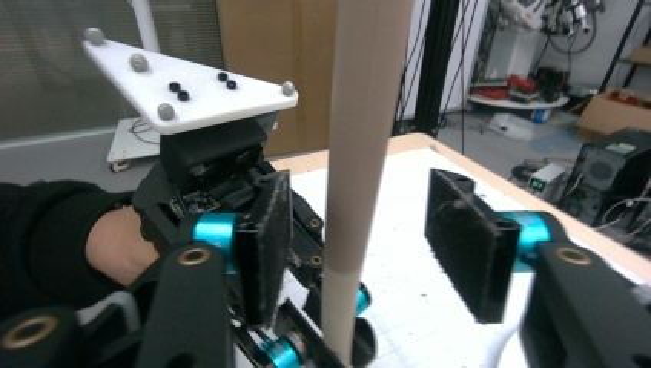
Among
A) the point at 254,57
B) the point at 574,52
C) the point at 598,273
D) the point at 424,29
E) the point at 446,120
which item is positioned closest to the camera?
the point at 598,273

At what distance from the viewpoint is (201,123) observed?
0.453ft

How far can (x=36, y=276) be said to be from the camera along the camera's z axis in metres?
0.24

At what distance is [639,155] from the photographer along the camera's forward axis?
1.34 m

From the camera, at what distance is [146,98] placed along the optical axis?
0.442 ft

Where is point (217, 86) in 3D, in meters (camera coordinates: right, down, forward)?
(-0.049, -0.044, 0.151)

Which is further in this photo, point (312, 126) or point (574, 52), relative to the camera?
point (574, 52)

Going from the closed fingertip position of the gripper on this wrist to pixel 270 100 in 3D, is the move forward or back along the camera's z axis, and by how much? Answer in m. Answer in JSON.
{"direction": "forward", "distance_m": 0.043}

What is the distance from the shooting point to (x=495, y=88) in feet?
9.04

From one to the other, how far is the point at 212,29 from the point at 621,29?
3.09 meters

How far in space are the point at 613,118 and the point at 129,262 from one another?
2.80 metres

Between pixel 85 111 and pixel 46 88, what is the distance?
214 mm

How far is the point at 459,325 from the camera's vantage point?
1.083 feet

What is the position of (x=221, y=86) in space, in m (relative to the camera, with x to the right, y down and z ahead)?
(-0.047, -0.044, 0.152)

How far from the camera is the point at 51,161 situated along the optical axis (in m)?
1.89

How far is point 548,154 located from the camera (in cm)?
219.6

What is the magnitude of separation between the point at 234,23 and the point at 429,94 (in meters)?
1.02

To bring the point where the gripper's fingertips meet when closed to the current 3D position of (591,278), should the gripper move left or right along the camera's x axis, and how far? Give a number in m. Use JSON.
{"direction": "right", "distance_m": 0.039}

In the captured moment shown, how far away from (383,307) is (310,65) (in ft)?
5.69

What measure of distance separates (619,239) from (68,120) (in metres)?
3.02

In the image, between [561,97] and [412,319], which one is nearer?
[412,319]

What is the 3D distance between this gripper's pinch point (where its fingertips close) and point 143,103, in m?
0.09

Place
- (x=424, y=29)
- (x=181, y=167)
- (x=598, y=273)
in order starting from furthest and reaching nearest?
(x=424, y=29), (x=181, y=167), (x=598, y=273)

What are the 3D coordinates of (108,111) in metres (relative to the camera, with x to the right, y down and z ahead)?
(-1.399, -0.465, 2.134)

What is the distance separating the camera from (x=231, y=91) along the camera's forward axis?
0.15 m

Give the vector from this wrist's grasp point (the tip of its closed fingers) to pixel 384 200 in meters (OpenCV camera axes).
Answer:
(0.083, 0.020, 0.407)
